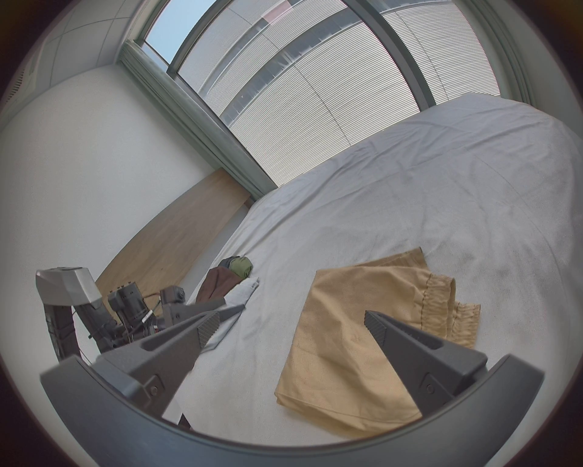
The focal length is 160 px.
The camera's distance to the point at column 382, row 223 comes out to 32.1 centimeters.
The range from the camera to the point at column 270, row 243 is 62.4 centimeters.
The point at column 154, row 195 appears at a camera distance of 86.8 centimeters.
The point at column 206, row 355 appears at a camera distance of 36.5 centimeters.
